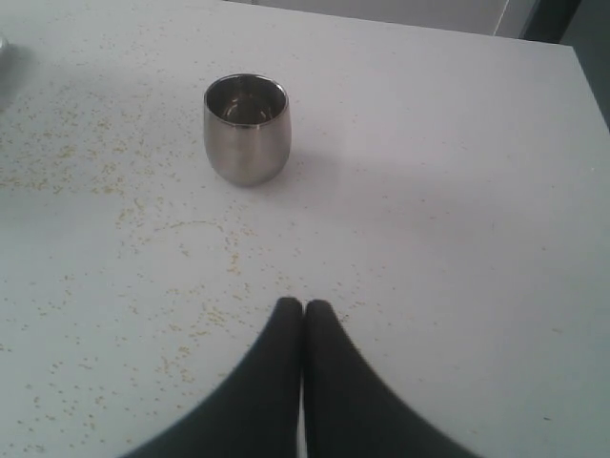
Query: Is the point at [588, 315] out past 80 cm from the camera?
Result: no
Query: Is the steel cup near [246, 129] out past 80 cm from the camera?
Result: no
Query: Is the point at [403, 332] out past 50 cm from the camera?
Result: no
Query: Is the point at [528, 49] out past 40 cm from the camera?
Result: yes
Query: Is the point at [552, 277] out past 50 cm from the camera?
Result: no
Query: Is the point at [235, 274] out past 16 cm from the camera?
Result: yes
